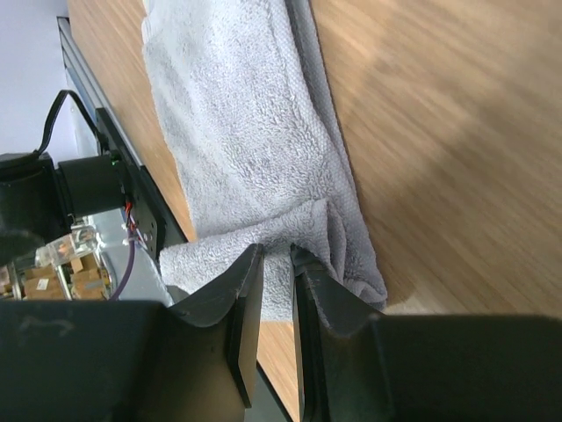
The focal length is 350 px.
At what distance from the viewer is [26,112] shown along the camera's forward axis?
0.582 meters

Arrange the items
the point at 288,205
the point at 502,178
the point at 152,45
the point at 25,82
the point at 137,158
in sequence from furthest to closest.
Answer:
the point at 25,82 > the point at 137,158 > the point at 152,45 > the point at 288,205 > the point at 502,178

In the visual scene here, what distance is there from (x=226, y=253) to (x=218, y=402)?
11.1cm

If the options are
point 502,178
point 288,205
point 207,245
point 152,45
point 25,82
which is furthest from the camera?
point 25,82

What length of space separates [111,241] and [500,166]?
68.8cm

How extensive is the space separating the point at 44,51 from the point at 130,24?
14.45 inches

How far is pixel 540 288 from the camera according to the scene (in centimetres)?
8.9

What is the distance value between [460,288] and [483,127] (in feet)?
0.163

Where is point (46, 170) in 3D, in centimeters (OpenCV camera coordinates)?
(-22.4, -3.9, 32.3)

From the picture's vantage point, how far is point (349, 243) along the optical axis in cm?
13.4

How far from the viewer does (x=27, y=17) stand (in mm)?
492

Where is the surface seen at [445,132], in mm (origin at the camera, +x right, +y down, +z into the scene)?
(47, -23, 98)

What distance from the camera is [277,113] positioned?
14.5 centimetres

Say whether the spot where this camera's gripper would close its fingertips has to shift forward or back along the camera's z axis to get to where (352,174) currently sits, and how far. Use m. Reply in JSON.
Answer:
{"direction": "back", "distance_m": 0.018}

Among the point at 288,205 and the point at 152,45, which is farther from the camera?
the point at 152,45

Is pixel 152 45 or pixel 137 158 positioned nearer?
pixel 152 45

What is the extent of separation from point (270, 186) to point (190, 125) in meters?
0.079

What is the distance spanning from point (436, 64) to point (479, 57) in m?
0.011

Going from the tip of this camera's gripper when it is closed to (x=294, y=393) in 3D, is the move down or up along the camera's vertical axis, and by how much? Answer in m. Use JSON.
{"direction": "down", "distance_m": 0.098}

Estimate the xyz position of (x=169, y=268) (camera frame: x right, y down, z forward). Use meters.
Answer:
(-0.067, 0.034, 0.204)

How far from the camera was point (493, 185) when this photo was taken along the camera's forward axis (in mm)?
92

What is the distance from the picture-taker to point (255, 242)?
160 mm

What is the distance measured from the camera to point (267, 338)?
226 mm

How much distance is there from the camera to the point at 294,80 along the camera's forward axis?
13.4 cm

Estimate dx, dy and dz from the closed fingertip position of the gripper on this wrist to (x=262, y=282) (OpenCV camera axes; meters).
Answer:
(-0.006, 0.014, 0.002)

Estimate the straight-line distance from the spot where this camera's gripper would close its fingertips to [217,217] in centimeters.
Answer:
6.1
